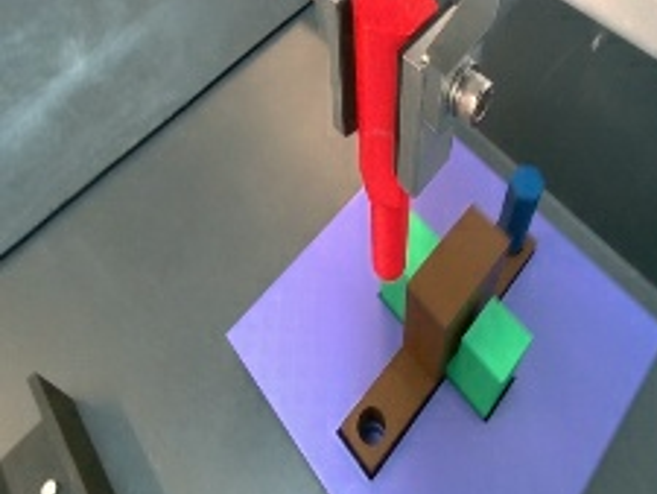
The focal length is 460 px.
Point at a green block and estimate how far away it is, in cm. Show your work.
Pixel: (486, 361)
Edges: (464, 394), (512, 317)
Size in the image = √((512 - 464)² + (394 - 317)²) = 91 px
Real size ≈ 5.6 cm
Depth = focal length × real size / size in the image = 460 × 5.6 / 91 = 28.3 cm
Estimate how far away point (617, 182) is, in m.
0.384
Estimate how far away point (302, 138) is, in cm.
48.0
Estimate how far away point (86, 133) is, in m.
0.459
